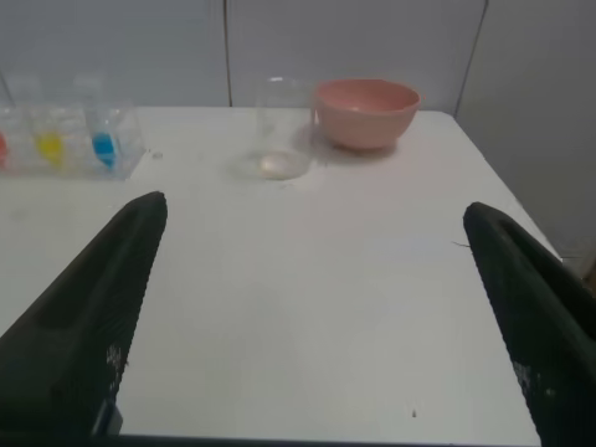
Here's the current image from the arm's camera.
> Is the distance from the camera to the spot at pixel 407,344 greater than the distance to the spot at pixel 532,109?
Options: No | Yes
No
> How much further away from here is the spot at pixel 54,44 than the spot at pixel 211,332?
Options: 69.7 cm | 47.7 cm | 32.6 cm | 101.8 cm
32.6 cm
> Check: the spot at pixel 277,410 nearer than 19 cm to camera?
Options: Yes | No
No
> Measure how much further back the spot at pixel 281,157 is relative to the spot at pixel 256,289.
Options: 30.4 cm | 19.9 cm
19.9 cm
> Compute the norm of the vector from the spot at pixel 281,157 to the spot at pixel 54,44.
Options: 319.5 cm | 85.4 cm | 44.1 cm | 165.2 cm
44.1 cm
